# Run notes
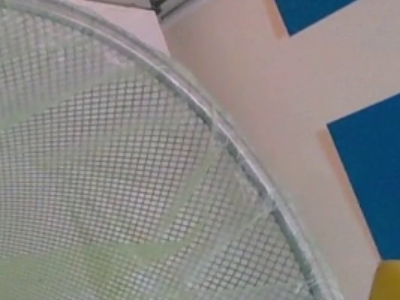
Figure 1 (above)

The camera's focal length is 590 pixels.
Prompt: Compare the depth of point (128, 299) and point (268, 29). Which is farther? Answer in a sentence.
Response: Of point (128, 299) and point (268, 29), the more distant from the viewpoint is point (268, 29).

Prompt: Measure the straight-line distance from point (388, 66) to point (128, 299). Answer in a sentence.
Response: The 3D distance between point (388, 66) and point (128, 299) comes to 444 mm.

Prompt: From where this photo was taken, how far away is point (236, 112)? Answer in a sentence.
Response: Along the camera's viewing axis, point (236, 112) is 751 mm out.

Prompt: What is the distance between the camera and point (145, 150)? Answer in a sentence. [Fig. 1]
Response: From where the picture was taken, point (145, 150) is about 256 mm away.

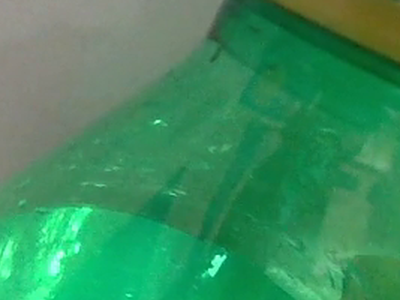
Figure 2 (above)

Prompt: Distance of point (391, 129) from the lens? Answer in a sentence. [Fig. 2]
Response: Point (391, 129) sits 83 mm from the camera.

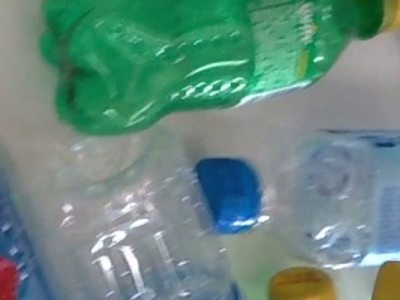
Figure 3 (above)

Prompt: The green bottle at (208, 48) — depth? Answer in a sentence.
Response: The depth of the green bottle at (208, 48) is 212 mm.

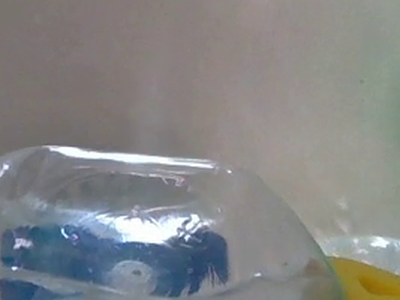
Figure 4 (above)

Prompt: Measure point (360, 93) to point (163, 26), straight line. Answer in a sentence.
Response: Point (163, 26) lies at a distance from point (360, 93) of about 47 mm.

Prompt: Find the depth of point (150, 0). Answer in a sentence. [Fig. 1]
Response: Measured from the camera, point (150, 0) is 780 mm away.

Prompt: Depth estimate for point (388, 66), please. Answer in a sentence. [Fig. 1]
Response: Point (388, 66) sits 640 mm from the camera.

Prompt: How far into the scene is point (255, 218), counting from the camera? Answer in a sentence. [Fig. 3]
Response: The camera is separated from point (255, 218) by 255 mm.

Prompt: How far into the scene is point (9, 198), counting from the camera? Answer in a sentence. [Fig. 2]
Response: The photo places point (9, 198) at a depth of 101 mm.

